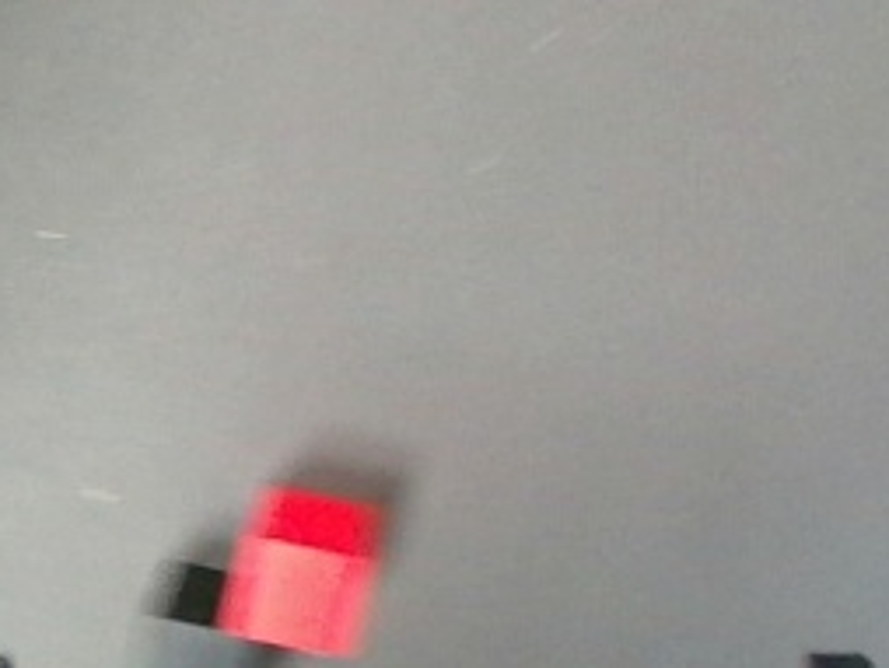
Q: Say right or left: which way should the red cube at pixel 302,575 move to be centred horizontally in this photo?
A: Right
Q: At a 100mm opening, is the red cube at pixel 302,575 too wide for the gripper fingers? Yes or no?
A: No
